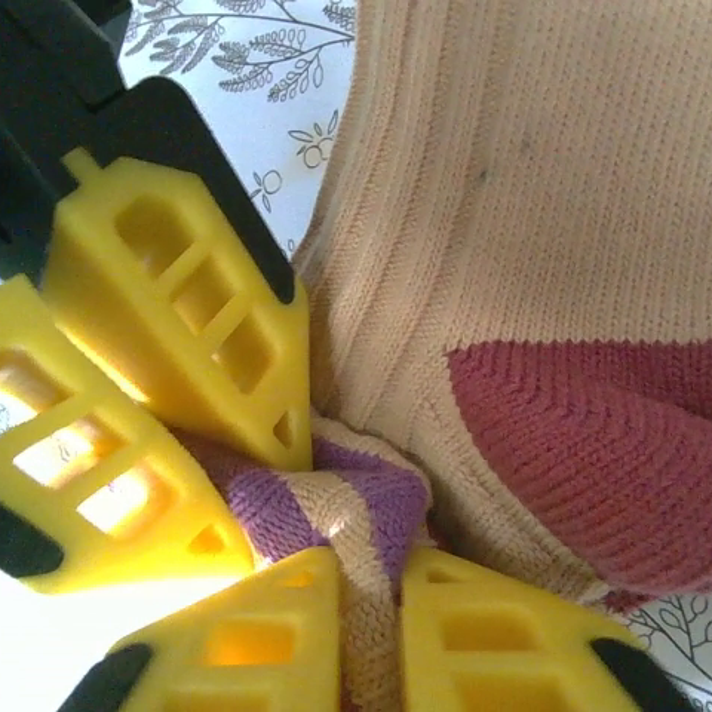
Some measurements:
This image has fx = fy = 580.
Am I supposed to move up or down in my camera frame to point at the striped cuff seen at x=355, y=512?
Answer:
up
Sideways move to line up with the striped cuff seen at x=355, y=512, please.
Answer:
left: 0.2 cm
